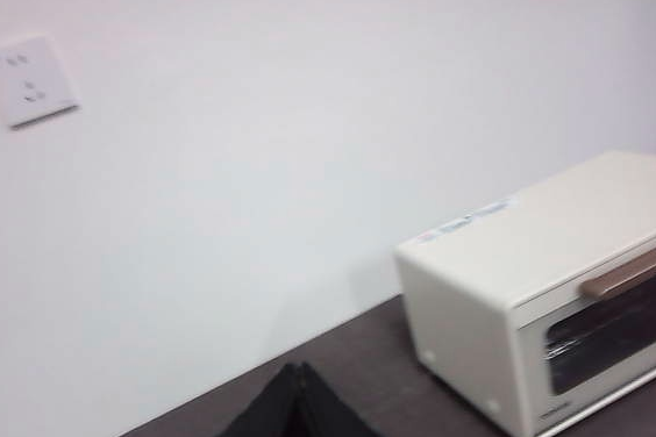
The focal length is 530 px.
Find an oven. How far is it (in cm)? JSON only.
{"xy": [520, 274], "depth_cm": 50.7}
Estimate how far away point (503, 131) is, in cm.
92.6
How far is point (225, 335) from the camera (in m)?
0.829
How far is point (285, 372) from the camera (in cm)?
12.4
